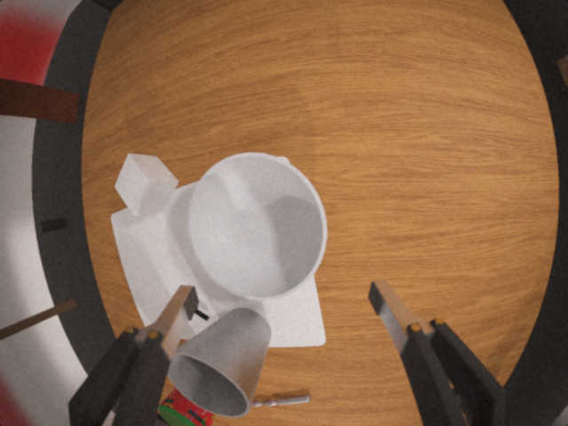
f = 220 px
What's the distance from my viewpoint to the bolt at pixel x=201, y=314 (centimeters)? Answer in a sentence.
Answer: The camera is separated from the bolt at pixel x=201, y=314 by 24.8 cm.
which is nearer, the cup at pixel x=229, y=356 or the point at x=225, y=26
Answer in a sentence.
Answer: Weighing the cup at pixel x=229, y=356 against the point at x=225, y=26 for camera distance, the nearer is the cup at pixel x=229, y=356.
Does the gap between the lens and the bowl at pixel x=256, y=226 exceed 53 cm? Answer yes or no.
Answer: no
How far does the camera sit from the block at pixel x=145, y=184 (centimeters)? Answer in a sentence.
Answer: In camera coordinates, the block at pixel x=145, y=184 has a depth of 20.0 cm.
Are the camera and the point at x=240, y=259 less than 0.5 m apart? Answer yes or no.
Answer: yes
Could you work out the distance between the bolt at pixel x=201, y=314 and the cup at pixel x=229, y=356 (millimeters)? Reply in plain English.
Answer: Straight-line distance, the bolt at pixel x=201, y=314 to the cup at pixel x=229, y=356: 115 mm.
